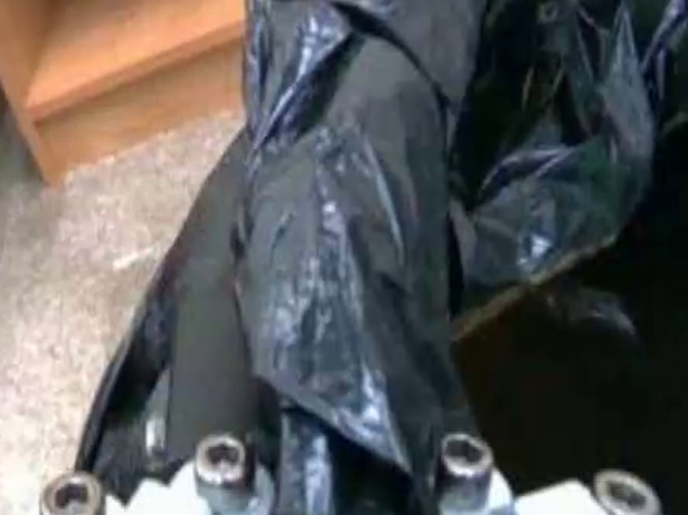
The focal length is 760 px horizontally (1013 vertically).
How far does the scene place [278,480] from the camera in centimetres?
9.5

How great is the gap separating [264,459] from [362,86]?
0.05 metres

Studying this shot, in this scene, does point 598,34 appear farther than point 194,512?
Yes

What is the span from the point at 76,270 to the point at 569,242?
544 millimetres

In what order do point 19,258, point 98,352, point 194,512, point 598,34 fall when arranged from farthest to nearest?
point 19,258
point 98,352
point 598,34
point 194,512

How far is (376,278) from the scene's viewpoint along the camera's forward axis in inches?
4.13

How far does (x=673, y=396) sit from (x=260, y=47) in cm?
16.4

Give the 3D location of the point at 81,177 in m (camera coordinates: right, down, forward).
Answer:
(-0.259, -0.059, 0.719)

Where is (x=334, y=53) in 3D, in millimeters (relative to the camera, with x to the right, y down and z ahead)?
(-2, -24, 123)

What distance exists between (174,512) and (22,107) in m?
0.67

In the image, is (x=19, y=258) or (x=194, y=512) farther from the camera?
(x=19, y=258)

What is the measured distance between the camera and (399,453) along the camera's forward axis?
94mm

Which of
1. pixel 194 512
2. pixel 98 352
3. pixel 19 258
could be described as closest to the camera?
pixel 194 512

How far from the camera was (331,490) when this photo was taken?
9.2 cm

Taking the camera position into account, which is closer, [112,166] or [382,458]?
[382,458]

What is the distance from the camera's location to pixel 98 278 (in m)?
0.63

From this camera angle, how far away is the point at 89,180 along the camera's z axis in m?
0.71

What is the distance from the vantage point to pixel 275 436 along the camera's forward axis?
0.10 meters

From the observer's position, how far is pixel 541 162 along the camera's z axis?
175 millimetres

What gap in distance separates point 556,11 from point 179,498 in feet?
0.39

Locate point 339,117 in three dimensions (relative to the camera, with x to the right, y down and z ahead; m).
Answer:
(-0.001, -0.016, 0.116)

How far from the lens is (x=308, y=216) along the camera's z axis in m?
0.11
